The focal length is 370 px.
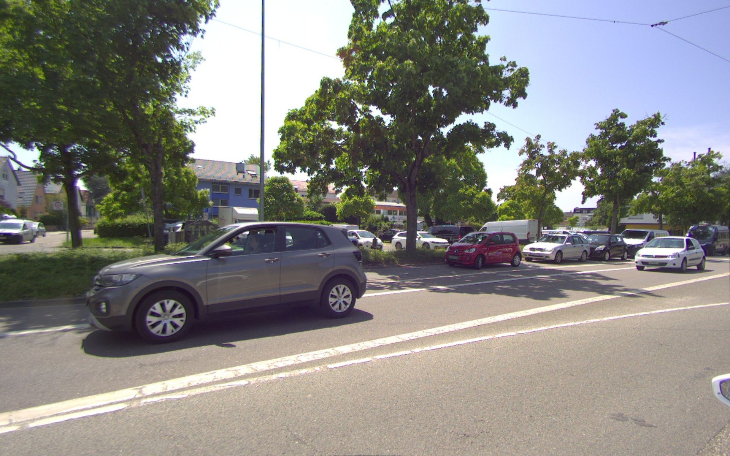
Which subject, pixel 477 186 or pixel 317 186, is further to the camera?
pixel 477 186

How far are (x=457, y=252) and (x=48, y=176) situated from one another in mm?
18743

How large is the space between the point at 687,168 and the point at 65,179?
43322 mm

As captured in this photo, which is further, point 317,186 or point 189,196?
point 189,196

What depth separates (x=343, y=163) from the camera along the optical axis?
727 inches

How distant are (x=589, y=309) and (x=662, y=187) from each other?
35207mm

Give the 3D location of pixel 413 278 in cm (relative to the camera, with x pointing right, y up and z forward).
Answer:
(138, -139, 1132)

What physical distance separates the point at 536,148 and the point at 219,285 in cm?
2243

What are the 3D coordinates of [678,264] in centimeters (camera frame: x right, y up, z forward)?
(1268, -132, 1530)

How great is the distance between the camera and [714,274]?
1322 cm

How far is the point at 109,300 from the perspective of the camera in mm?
7500

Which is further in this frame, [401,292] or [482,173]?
[482,173]

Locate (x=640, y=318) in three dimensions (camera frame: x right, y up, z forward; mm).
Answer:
(4550, -1405, 6242)

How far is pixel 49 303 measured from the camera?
7133 millimetres

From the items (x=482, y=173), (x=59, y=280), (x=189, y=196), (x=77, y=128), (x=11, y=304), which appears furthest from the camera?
(x=482, y=173)

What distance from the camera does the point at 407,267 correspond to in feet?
45.6

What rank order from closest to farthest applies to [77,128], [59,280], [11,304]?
[11,304], [59,280], [77,128]

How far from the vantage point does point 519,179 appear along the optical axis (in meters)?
22.0

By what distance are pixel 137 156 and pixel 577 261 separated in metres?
19.0

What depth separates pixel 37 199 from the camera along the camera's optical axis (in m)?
67.3

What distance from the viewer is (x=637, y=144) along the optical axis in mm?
26109

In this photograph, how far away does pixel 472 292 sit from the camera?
860 cm

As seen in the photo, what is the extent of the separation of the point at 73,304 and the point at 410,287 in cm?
706
